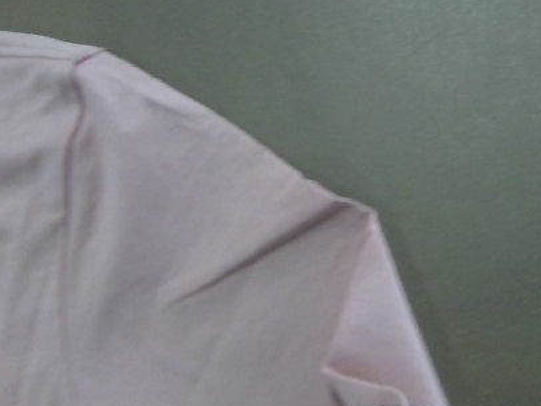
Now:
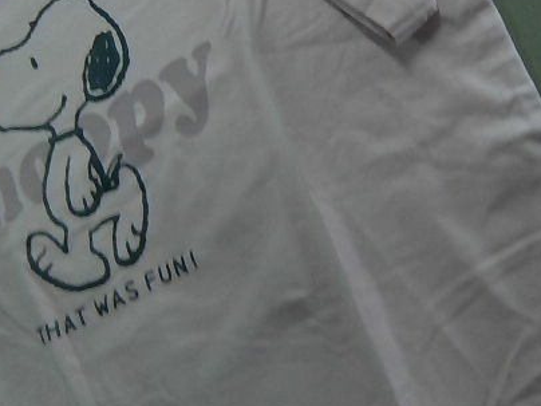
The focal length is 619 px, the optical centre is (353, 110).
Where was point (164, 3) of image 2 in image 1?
out of view
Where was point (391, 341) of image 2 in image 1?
out of view
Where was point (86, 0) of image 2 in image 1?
out of view
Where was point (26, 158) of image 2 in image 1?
out of view
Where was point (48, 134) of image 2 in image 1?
out of view
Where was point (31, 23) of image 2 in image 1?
out of view
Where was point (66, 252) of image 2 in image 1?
out of view
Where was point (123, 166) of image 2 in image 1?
out of view
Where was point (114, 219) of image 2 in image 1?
out of view
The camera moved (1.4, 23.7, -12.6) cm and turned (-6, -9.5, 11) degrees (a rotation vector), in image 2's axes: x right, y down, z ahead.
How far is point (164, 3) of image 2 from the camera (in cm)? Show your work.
Match in image 1: out of view, so can't triangulate
Depth ≈ 34.8 cm
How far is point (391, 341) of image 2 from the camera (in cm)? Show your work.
Match in image 1: out of view, so can't triangulate
Depth ≈ 27.5 cm
